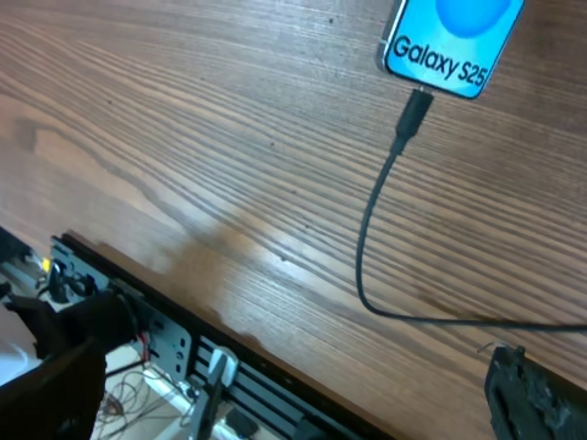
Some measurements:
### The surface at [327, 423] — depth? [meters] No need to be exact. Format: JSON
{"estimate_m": 0.34}

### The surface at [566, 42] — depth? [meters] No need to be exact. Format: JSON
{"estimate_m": 0.22}

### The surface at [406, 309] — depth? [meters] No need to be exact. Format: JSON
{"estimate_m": 0.30}

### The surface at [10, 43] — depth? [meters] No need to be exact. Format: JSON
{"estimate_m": 0.47}

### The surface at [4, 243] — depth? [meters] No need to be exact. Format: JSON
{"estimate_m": 2.03}

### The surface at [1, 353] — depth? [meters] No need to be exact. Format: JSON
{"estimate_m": 0.28}

